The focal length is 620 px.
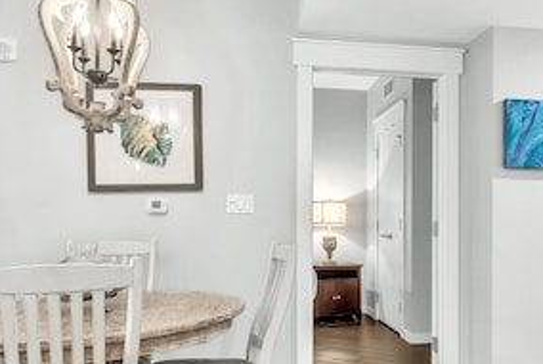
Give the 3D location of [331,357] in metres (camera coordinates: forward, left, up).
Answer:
(4.59, -0.46, -1.33)

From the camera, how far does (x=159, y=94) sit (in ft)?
11.9

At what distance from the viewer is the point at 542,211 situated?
3.42 m

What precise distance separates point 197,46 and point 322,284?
10.1 feet

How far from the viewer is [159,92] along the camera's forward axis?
11.9 feet

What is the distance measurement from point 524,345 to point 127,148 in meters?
2.50

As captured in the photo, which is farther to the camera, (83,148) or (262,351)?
(83,148)

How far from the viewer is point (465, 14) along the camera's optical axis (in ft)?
10.8

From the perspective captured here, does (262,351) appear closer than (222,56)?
Yes

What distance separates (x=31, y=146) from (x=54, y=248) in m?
0.55

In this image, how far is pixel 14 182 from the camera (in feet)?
11.6

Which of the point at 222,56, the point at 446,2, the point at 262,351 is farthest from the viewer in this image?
the point at 222,56

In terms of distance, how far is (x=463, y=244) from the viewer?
3.74m

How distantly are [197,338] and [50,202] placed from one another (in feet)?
5.76

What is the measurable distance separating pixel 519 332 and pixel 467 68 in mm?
1649

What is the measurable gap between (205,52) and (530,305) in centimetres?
235

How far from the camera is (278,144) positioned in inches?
145

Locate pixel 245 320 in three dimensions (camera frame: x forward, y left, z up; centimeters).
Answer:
(358, 14, -80)

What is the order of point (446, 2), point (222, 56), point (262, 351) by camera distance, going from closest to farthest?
point (262, 351) < point (446, 2) < point (222, 56)

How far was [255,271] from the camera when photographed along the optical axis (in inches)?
143

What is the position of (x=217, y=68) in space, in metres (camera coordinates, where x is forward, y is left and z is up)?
(3.69, 0.29, 0.64)

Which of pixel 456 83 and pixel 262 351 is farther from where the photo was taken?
pixel 456 83

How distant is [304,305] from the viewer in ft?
11.9
